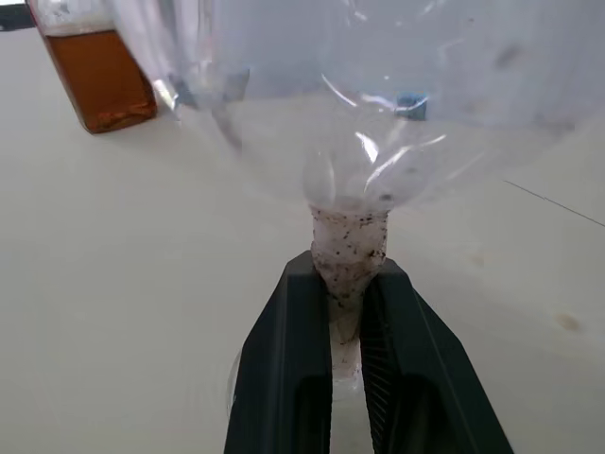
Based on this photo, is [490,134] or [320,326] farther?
[490,134]

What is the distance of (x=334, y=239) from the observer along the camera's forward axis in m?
0.073

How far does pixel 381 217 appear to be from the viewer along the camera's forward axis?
0.232 feet

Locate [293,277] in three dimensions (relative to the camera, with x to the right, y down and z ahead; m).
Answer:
(-0.001, 0.009, 0.073)

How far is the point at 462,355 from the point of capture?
6.4 centimetres

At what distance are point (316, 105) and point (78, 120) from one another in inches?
11.76

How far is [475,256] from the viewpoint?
0.180 meters

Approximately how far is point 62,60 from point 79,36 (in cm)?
2.0

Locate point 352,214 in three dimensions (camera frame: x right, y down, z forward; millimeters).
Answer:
(10, -3, 70)

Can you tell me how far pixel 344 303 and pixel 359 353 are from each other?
0.017m

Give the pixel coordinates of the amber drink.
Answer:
(97, 80)

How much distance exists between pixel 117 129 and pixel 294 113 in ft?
0.819

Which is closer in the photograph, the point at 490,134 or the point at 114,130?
the point at 490,134

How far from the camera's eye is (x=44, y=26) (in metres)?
0.232

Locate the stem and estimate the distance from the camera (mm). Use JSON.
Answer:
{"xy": [347, 248], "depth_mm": 73}

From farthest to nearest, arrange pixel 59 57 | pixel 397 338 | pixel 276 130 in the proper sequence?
pixel 59 57
pixel 276 130
pixel 397 338

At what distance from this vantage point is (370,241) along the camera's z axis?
7.2 centimetres

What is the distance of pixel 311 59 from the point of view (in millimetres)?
79

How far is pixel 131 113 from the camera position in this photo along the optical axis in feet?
0.930
